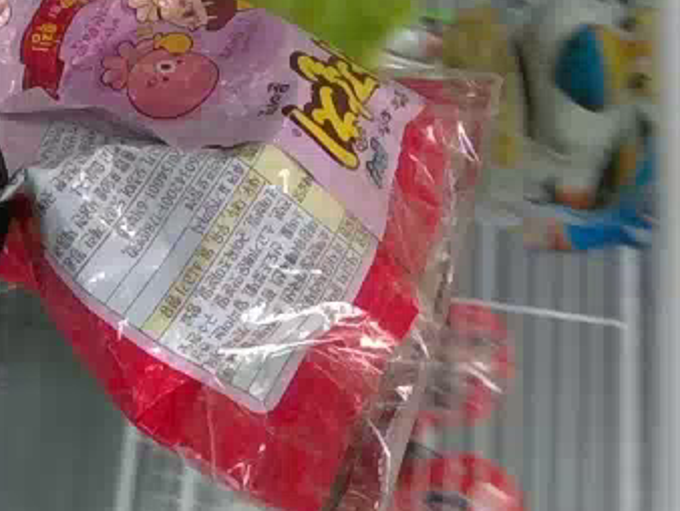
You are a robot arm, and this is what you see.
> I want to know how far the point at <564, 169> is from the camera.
51 centimeters
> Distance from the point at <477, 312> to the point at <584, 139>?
21 centimeters
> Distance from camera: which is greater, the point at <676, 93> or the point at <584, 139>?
the point at <584, 139>
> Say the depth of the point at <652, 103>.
47 centimeters
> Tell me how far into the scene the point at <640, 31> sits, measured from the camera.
47 centimeters
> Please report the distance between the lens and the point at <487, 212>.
58 centimeters
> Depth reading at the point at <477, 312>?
66 centimeters
